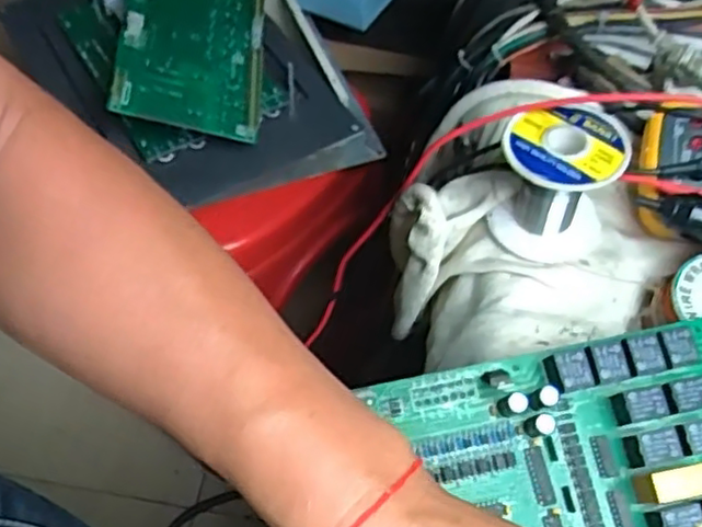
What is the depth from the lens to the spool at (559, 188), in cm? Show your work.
Edge pixels: (563, 102), (563, 260)
Actual size across the line of sight ≈ 8.9 cm
Apparent size = 260 − 102 = 158 px
Focal length ≈ 730 px
Distance = focal length × actual size ÷ apparent size = 730 × 8.9 ÷ 158 = 41.1 cm
